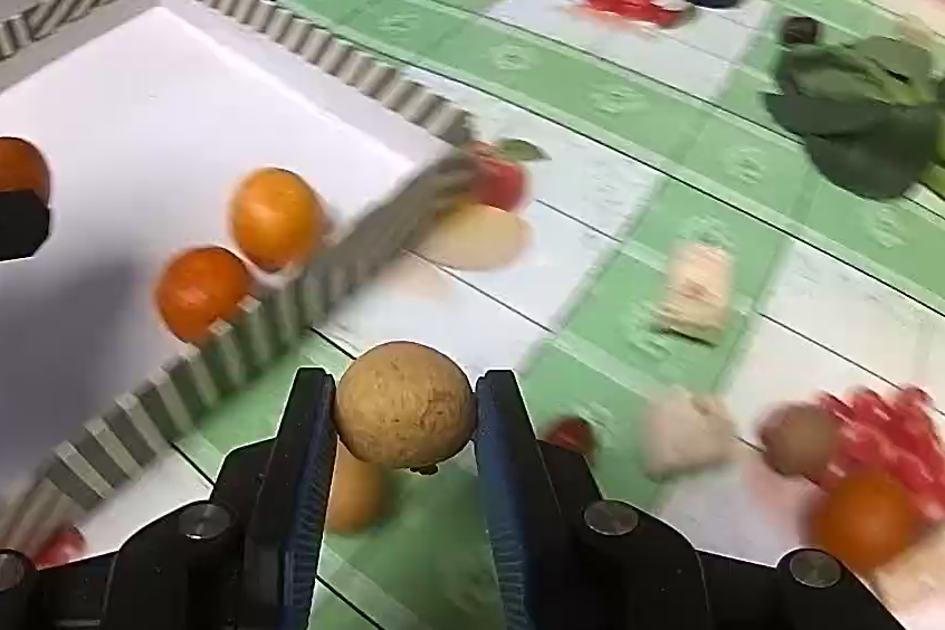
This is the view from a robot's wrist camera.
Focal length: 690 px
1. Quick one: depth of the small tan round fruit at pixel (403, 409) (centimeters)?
10.7 cm
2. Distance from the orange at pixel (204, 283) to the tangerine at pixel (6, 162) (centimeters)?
7.0 cm
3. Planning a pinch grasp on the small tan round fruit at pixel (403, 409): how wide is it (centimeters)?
2.3 cm
